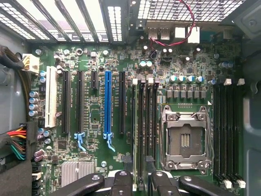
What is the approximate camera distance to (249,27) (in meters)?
0.19

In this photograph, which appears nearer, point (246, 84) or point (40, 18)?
point (40, 18)

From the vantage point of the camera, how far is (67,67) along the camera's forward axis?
0.24 metres

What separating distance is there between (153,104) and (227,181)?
154mm

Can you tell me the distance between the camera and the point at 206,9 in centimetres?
18.7

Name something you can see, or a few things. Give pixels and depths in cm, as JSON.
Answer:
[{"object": "blue slot strip", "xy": [108, 102], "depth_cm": 23.7}, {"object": "open processor socket", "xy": [186, 139], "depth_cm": 24.1}, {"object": "motherboard", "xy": [123, 60], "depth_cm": 24.5}, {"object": "ram", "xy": [134, 130], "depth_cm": 23.8}]

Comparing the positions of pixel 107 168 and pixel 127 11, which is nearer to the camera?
pixel 127 11

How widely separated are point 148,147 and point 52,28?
0.21 meters

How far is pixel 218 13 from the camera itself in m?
0.19

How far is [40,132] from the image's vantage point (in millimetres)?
229

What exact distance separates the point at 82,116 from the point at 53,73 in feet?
0.24

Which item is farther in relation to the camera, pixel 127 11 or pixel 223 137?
pixel 223 137

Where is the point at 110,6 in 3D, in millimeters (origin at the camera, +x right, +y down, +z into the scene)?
(-19, -87, 149)

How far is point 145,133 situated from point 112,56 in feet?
0.41

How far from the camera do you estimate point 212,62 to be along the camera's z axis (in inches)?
9.82

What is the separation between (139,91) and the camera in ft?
0.79

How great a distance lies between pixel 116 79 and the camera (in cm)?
24.3

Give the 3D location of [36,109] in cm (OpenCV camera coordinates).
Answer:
(-13.8, 1.4, 23.5)
